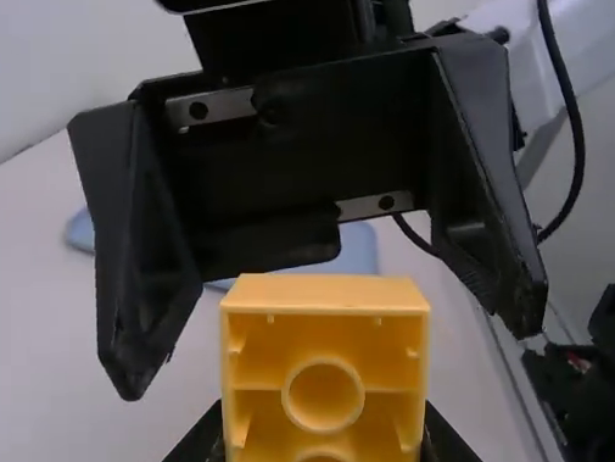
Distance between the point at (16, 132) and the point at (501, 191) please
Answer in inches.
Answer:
Approximately 29.4 in
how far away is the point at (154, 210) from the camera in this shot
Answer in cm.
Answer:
Approximately 13.0 cm
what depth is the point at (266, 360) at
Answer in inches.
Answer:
Approximately 2.9 in
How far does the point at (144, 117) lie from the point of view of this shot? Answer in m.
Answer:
Approximately 0.133 m
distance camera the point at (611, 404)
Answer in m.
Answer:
Approximately 0.393 m
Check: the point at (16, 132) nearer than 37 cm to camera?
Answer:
No
